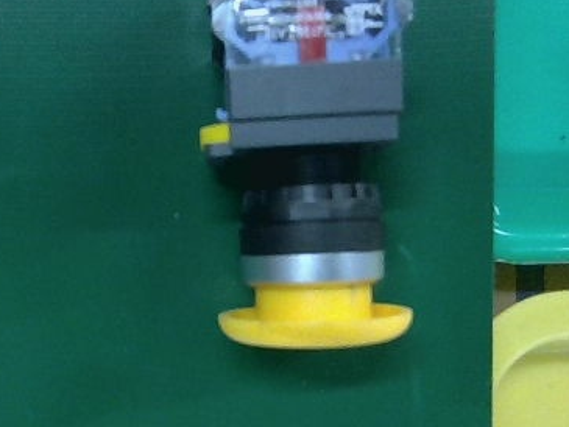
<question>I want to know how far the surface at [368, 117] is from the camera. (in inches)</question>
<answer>5.7 inches</answer>
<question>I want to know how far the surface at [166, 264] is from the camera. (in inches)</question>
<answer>6.3 inches</answer>
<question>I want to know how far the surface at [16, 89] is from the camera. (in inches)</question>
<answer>6.0 inches</answer>
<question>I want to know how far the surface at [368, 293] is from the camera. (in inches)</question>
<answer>6.0 inches</answer>
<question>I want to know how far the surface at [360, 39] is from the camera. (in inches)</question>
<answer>5.8 inches</answer>
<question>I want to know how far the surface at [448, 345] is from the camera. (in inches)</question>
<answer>6.8 inches</answer>
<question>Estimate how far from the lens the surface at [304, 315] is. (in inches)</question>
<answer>5.8 inches</answer>
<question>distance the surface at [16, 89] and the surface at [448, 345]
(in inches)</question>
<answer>4.4 inches</answer>
